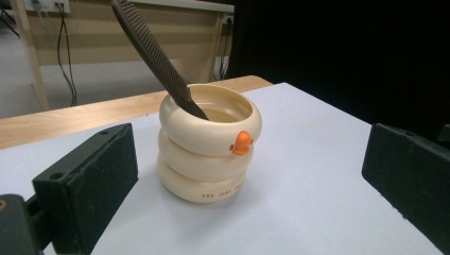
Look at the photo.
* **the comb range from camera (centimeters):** 17.2
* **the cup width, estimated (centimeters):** 9.4
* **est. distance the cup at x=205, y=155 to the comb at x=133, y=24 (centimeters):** 12.0
